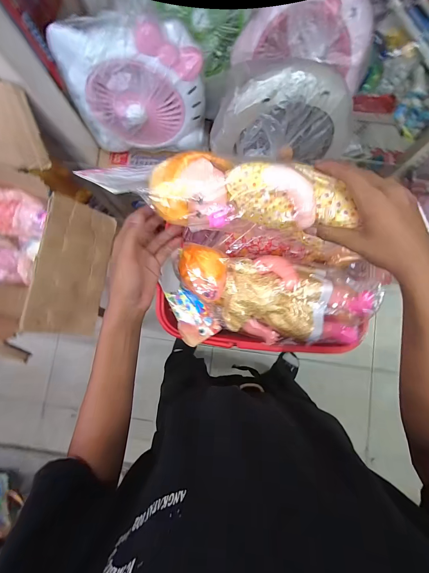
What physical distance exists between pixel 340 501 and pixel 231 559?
0.405 feet

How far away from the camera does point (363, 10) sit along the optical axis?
459 mm

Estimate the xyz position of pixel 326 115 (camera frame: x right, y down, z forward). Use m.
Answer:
(0.186, -0.284, 0.448)

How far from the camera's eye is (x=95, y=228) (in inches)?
23.03

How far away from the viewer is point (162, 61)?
0.442 meters

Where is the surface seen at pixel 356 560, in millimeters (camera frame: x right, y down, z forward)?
(133, 255, 250)

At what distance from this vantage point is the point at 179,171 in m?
0.289

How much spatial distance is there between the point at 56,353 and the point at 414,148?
1.772 m

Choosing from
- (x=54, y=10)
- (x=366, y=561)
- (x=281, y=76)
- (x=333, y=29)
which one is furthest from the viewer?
(x=54, y=10)

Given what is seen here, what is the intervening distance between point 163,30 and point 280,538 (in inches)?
26.43

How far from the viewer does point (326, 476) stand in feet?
0.957

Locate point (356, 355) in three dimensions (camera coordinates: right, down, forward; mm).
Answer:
(639, 309, 1212)

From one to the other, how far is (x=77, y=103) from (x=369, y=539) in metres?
0.769

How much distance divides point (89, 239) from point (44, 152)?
173 mm

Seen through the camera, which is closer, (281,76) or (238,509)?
(238,509)

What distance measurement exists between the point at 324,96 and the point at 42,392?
1620mm

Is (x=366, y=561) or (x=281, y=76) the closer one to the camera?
(x=366, y=561)

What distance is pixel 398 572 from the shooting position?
23.3cm

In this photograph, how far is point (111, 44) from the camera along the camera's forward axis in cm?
42.2

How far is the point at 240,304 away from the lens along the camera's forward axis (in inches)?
17.67

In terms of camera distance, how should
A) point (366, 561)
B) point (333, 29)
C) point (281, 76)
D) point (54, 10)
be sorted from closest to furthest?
point (366, 561), point (281, 76), point (333, 29), point (54, 10)

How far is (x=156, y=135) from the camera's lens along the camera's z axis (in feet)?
1.968

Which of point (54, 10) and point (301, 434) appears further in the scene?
point (54, 10)
